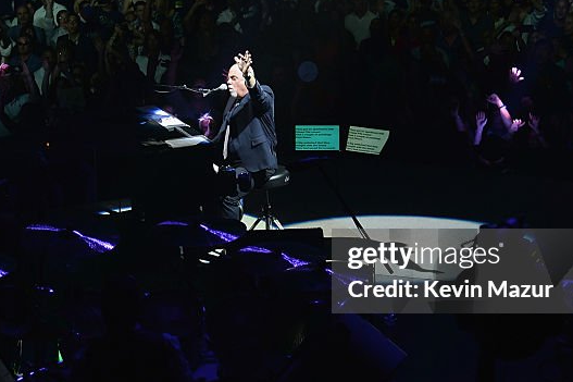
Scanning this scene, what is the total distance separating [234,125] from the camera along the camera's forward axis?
373 inches

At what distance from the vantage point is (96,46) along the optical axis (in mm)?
11393

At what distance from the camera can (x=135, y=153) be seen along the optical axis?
27.2ft

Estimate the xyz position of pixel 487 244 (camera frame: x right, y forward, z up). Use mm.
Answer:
(730, 3728, -192)

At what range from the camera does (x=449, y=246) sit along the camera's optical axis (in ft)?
28.5

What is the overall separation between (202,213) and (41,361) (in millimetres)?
2991

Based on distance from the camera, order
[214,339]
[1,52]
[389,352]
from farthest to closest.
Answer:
1. [1,52]
2. [214,339]
3. [389,352]

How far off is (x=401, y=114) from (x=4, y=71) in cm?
462

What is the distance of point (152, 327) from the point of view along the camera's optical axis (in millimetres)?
5514

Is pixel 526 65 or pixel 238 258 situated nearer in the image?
pixel 238 258

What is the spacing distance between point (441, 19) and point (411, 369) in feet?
20.5

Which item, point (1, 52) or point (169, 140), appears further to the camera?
point (1, 52)

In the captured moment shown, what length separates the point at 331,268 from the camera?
5570 mm

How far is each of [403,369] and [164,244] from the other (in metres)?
1.78

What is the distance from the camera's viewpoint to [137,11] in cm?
1186

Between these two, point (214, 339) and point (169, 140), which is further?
point (169, 140)

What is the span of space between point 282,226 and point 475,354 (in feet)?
10.4

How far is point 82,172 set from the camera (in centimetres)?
802

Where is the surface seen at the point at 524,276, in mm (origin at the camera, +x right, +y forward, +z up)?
(845, 3658, -304)

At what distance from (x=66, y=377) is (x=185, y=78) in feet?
24.8

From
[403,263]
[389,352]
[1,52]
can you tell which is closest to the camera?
[389,352]

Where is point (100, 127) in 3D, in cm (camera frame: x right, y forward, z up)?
(-160, 855, 54)

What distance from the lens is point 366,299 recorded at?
18.2 ft
